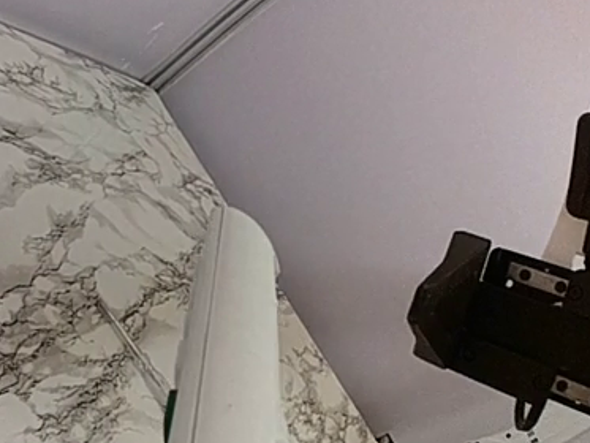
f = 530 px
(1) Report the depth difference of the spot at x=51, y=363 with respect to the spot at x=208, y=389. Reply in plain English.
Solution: 9.5 inches.
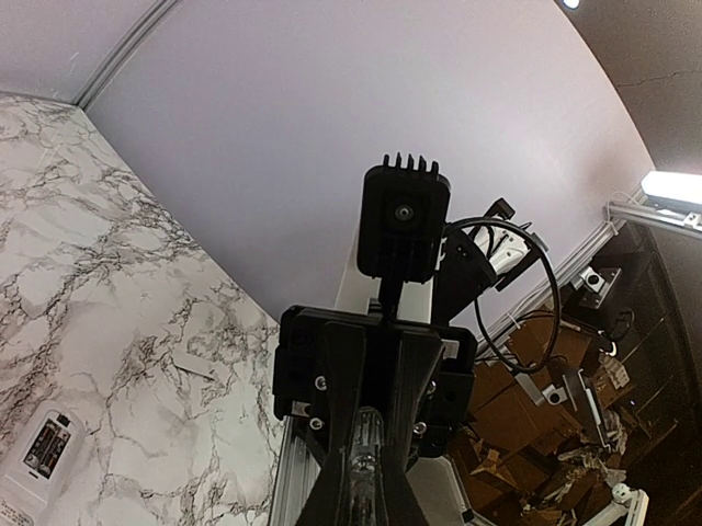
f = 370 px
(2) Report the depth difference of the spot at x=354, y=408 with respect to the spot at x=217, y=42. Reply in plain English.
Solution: -19.5 inches.
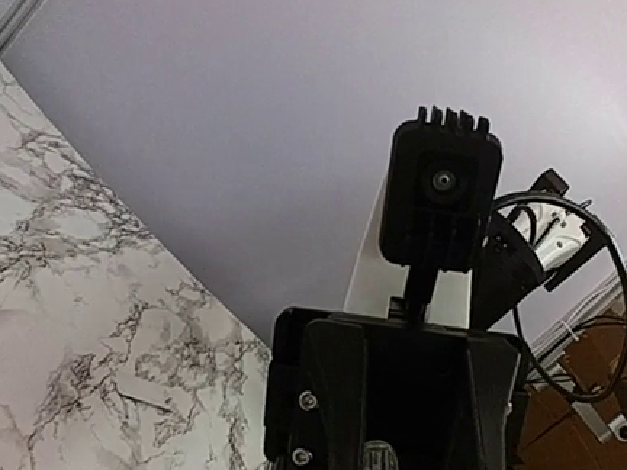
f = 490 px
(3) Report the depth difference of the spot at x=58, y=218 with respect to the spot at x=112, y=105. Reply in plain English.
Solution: -7.4 inches.
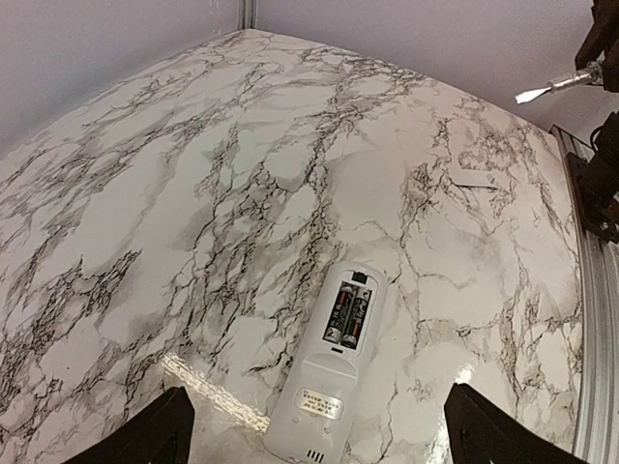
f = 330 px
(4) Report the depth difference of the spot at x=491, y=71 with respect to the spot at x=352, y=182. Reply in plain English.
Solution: 7.4 inches.
